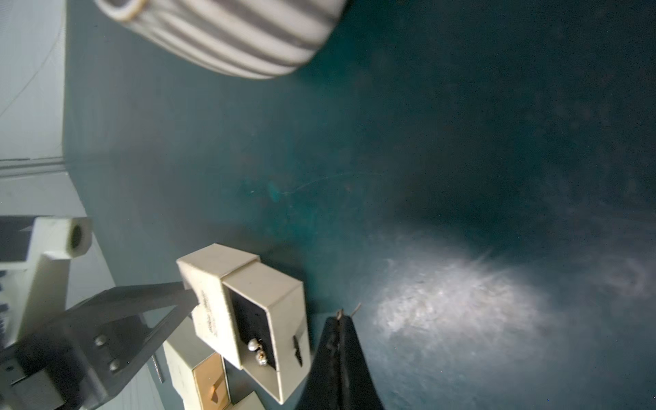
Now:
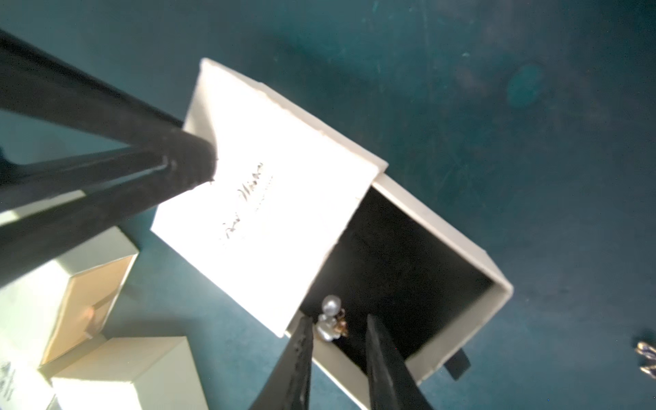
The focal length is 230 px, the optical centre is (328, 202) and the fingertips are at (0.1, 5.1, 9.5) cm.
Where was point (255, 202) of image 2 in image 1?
[208, 307]
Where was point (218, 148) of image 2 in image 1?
[195, 290]
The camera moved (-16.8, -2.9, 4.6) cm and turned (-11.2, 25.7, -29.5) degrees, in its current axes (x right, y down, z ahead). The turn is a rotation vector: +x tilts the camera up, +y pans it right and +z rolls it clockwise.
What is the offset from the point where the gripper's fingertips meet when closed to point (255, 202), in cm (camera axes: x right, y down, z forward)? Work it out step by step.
Same point in image 1: (208, 307)
Lens distortion: small
Corrected for the turn = (208, 307) rotated by (11.2, -25.7, 29.5) degrees = (-13, 160)
Shift in x = -13 − 255 = -268 px
Pixels from centre = -13 − 328 = -341 px
Depth = (focal length × move right − pixels from centre × move ahead) ÷ shift = (230 × (-16.8) − (-341) × 4.6) ÷ (-268) = (-3864 − (-1568.6)) ÷ (-268) = -2295.4 ÷ (-268) = 8.6 cm
Right of the camera = (x − centre x) × depth ÷ focal length = (255 − 328) × 8.6 ÷ 230 = -2.7 cm
Down from the camera = (y − centre y) × depth ÷ focal length = (202 − 202) × 8.6 ÷ 230 = 0.0 cm
Offset = (right, down, depth) − fingertips = (-2.7, 0.0, 8.6) − (0.1, 5.1, 9.5) = (-2.8, -5.1, -0.9) cm
Between the fingers? no
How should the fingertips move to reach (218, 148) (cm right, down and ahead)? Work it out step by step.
Same point in image 1: (195, 290)
Lens distortion: small
Corrected for the turn = (195, 290) rotated by (11.2, -25.7, 29.5) degrees = (-32, 126)
Shift in x = -32 − 218 = -250 px
Pixels from centre = -32 − 328 = -360 px
Depth = (focal length × move right − pixels from centre × move ahead) ÷ shift = (230 × (-16.8) − (-360) × 4.6) ÷ (-250) = (-3864 − (-1656)) ÷ (-250) = -2208 ÷ (-250) = 8.8 cm
Right of the camera ≈ -4.2 cm
Down from the camera ≈ -1.9 cm
Offset = (right, down, depth) − fingertips = (-4.2, -1.9, 8.8) − (0.1, 5.1, 9.5) = (-4.3, -7.0, -0.7) cm
Between the fingers? no
